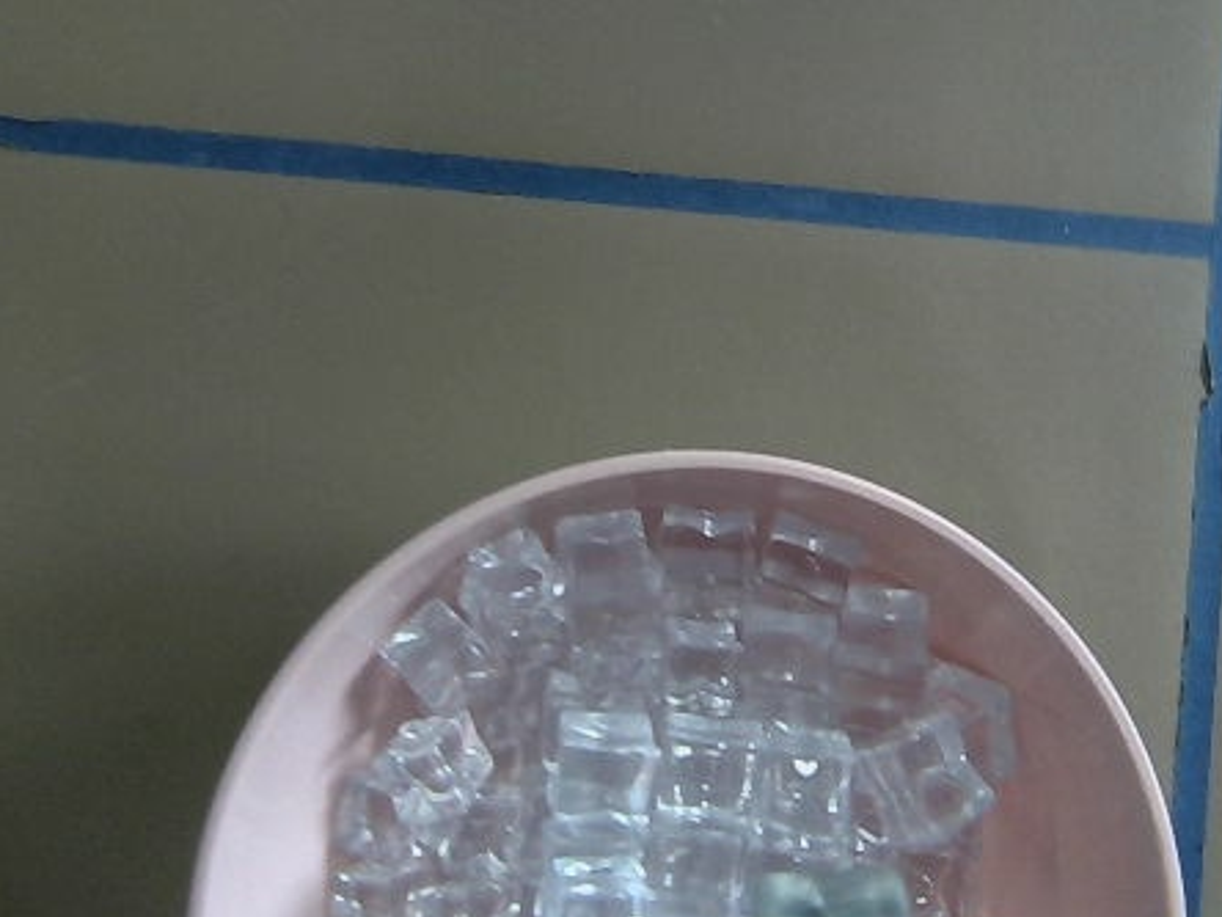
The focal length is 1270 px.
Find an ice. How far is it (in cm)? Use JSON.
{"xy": [604, 769], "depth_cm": 29.5}
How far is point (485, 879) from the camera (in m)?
0.30
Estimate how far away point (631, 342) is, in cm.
35.7
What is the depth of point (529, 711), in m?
0.30
